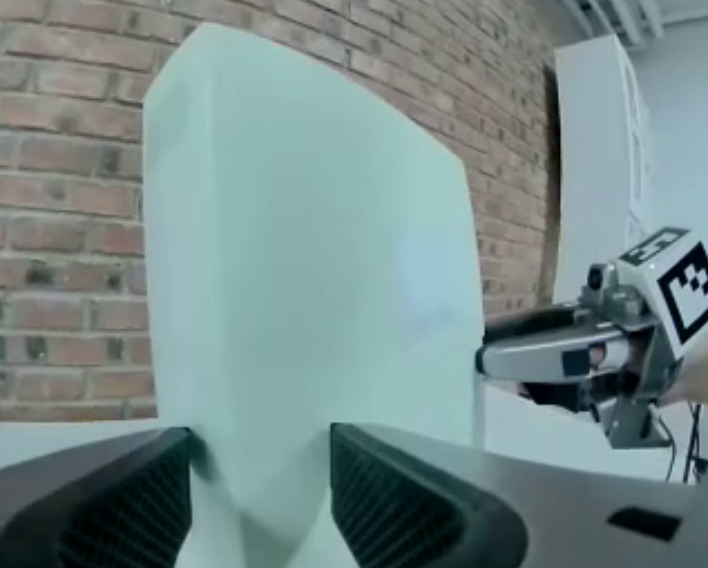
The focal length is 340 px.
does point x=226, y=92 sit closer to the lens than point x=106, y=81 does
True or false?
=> True
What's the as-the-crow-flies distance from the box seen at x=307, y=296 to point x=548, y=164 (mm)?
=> approx 1497 mm
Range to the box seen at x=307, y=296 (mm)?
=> The box seen at x=307, y=296 sits about 109 mm away.
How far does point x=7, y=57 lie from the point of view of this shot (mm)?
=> The camera is 257 mm from point x=7, y=57.
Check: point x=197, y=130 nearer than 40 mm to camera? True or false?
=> False
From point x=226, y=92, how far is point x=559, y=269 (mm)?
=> My estimate is 1410 mm.
